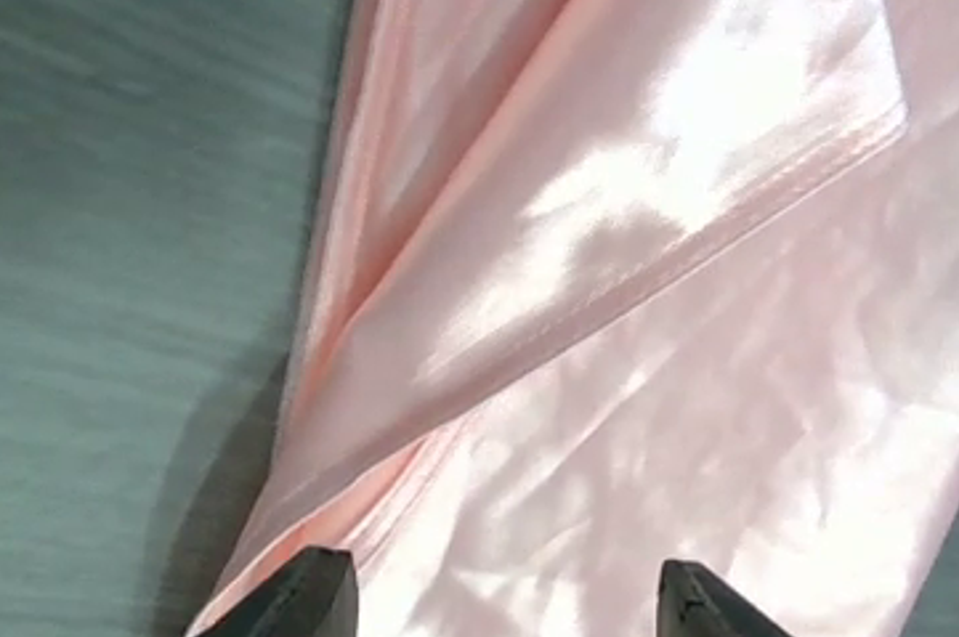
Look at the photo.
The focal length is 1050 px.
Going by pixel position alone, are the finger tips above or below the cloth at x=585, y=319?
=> Below.
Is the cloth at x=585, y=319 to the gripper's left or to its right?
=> Right.
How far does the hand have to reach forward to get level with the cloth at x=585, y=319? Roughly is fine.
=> 0.08m.
